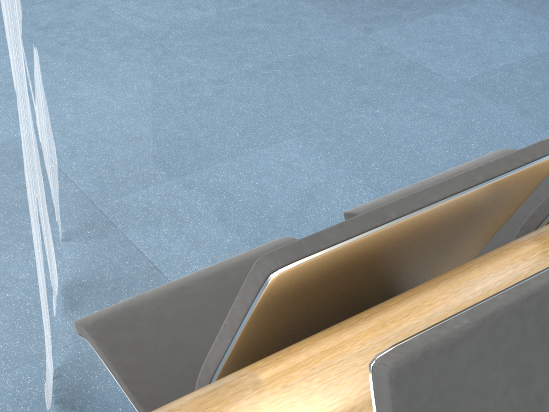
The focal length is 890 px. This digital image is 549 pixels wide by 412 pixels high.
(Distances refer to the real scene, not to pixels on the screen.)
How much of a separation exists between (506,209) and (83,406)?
1.09 meters

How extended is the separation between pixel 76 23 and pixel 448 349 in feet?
10.0

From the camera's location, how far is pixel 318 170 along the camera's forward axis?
281cm

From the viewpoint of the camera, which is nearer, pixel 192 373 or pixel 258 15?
pixel 192 373

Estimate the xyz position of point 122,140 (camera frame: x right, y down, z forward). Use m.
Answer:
(-0.50, -0.21, 2.89)

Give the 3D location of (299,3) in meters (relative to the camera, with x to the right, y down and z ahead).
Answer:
(0.10, -0.87, 3.91)

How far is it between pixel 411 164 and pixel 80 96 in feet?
3.87

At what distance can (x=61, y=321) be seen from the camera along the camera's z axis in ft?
7.10

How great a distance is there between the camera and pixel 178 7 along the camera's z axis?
12.5ft

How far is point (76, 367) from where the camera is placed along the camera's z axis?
2.04 metres

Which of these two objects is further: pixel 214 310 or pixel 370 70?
pixel 370 70

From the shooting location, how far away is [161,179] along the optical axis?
2.72 m

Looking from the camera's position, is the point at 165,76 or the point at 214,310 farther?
the point at 165,76

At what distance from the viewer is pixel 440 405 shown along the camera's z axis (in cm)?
89

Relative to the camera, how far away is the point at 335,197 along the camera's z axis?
2.68 metres

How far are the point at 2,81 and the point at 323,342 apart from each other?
248cm

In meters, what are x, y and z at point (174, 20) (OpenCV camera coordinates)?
(-0.42, -0.77, 3.71)

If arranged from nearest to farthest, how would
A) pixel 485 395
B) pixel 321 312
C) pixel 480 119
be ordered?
pixel 485 395 < pixel 321 312 < pixel 480 119

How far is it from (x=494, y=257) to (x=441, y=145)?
1.82 metres

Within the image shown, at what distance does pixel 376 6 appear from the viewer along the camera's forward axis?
3912 mm

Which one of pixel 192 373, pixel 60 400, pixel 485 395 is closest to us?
pixel 485 395

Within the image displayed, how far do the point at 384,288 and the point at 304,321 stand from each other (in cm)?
15

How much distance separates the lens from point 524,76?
3.42 m
